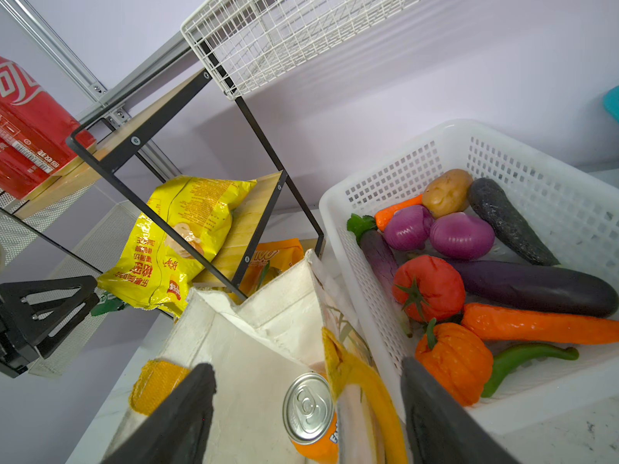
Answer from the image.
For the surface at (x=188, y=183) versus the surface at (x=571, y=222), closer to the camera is the surface at (x=571, y=222).
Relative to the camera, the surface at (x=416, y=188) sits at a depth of 46.0 cm.
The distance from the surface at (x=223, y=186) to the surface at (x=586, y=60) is 48.3 cm.
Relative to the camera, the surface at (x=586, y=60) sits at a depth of 32.0 cm.
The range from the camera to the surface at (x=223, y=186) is 36.6 cm.
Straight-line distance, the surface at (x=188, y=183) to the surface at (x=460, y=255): 37.9 cm.
